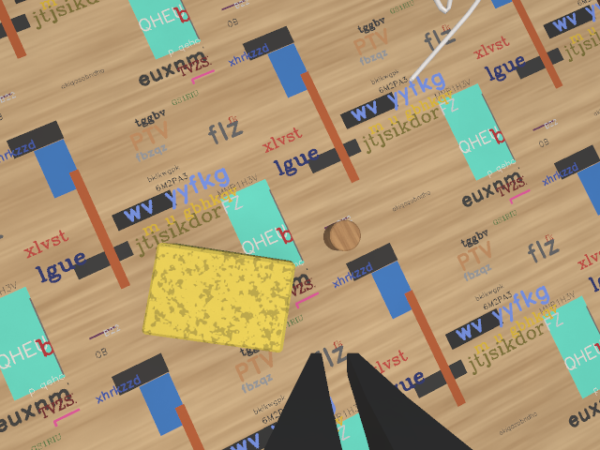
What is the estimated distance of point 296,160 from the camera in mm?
257

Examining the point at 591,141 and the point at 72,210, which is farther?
the point at 591,141

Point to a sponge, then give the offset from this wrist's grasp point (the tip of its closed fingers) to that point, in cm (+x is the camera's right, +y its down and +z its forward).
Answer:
(218, 297), offset (-6.6, -1.1, 7.6)

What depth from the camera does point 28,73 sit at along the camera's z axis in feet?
0.814

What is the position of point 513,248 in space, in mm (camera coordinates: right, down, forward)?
(165, 19, 263)

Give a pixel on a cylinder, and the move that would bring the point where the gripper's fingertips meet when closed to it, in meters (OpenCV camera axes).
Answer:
(342, 235), offset (0.014, -0.050, 0.081)

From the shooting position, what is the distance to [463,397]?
0.254 m

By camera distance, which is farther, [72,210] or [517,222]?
[517,222]

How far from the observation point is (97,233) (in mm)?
244

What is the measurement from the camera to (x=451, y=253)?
260 millimetres

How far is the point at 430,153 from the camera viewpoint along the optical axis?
10.38 inches

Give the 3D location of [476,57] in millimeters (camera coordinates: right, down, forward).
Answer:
(141, -134, 271)

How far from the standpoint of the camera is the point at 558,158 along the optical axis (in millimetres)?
270

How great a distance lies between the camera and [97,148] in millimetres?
248

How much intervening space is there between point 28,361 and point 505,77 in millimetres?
414

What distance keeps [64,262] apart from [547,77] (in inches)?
15.60

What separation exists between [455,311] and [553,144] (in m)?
0.155

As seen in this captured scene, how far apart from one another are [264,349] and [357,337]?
7.4 centimetres

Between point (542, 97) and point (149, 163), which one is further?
point (542, 97)
